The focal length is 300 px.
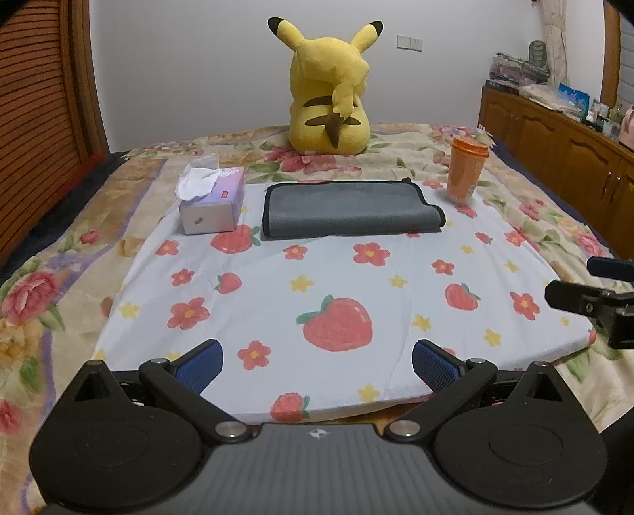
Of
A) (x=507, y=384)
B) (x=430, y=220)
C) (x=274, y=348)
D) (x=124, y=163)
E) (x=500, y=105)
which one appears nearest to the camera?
(x=507, y=384)

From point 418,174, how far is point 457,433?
0.726 m

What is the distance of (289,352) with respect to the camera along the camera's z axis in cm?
28.4

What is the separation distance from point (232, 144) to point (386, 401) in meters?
0.891

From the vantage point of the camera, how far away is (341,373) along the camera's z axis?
0.267 metres

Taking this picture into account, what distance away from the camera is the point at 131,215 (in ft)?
1.673

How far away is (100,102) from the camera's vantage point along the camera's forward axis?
1.199 m

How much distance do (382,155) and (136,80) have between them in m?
1.551

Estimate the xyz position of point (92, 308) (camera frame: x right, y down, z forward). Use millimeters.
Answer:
(-333, 50, 333)

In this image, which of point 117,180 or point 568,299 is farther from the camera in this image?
point 117,180

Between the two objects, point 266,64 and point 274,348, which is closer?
point 274,348

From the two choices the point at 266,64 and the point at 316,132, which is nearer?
the point at 316,132

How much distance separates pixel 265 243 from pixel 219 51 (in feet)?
4.888

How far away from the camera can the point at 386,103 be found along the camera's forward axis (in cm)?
155.4

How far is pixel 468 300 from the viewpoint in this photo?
1.113 ft

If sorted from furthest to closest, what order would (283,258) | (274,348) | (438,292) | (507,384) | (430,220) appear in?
(430,220), (283,258), (438,292), (274,348), (507,384)

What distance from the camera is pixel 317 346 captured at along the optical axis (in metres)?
0.290

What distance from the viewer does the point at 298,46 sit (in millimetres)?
587

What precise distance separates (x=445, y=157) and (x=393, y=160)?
0.695ft

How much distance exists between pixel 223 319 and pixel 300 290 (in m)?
0.097

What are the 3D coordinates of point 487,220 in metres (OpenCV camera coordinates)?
(0.324, -0.103, 0.499)

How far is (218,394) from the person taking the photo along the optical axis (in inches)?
9.62

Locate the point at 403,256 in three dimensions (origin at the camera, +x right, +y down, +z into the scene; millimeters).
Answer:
(118, -25, 406)
